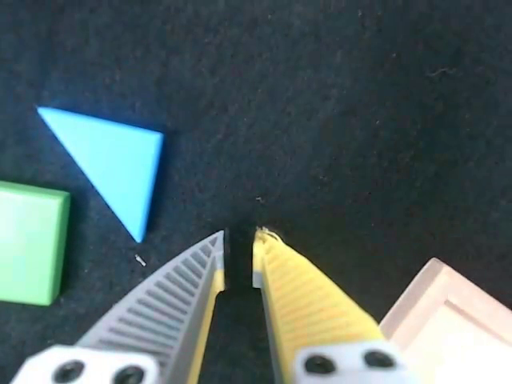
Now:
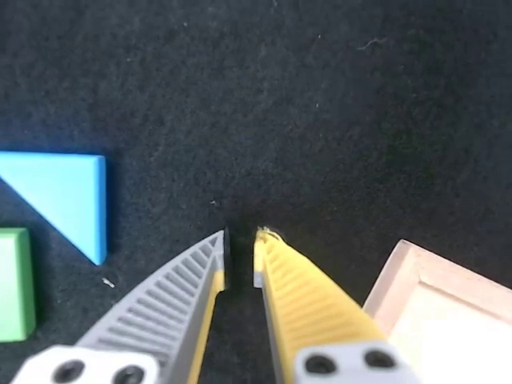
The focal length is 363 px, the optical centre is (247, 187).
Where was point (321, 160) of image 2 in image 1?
[371, 176]
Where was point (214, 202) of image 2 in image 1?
[259, 199]
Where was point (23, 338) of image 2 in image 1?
[48, 303]
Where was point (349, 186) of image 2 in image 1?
[391, 205]
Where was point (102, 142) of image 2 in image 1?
[162, 119]
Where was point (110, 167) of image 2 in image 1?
[165, 146]
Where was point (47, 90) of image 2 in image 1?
[117, 56]
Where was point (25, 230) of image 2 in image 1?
[68, 194]
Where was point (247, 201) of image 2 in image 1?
[292, 203]
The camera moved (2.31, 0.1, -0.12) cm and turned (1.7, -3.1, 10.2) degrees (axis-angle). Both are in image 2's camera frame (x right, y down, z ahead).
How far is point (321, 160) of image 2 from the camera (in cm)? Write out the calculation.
Match in image 1: (371, 176)
Lens distortion: small
With the camera's turn undone = (371, 176) rotated by (-1.7, 3.1, -10.2) degrees = (390, 163)
Disparity in x = 390 - 321 = 69 px
Pixels from centre = 390 - 247 = 143 px
Depth = (focal length × move right - pixels from centre × move ahead) / disparity = (363 × 2.31 - 143 × (-0.12)) / 69 = (838.53 - (-17.16)) / 69 = 855.69 / 69 = 12.4 cm
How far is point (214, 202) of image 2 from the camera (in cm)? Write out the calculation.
Match in image 1: (259, 199)
Lens distortion: small
With the camera's turn undone = (259, 199) rotated by (-1.7, 3.1, -10.2) degrees = (282, 206)
Disparity in x = 282 - 214 = 68 px
Pixels from centre = 282 - 247 = 35 px
Depth = (focal length × move right - pixels from centre × move ahead) / disparity = (363 × 2.31 - 35 × (-0.12)) / 68 = (838.53 - (-4.2)) / 68 = 842.73 / 68 = 12.4 cm
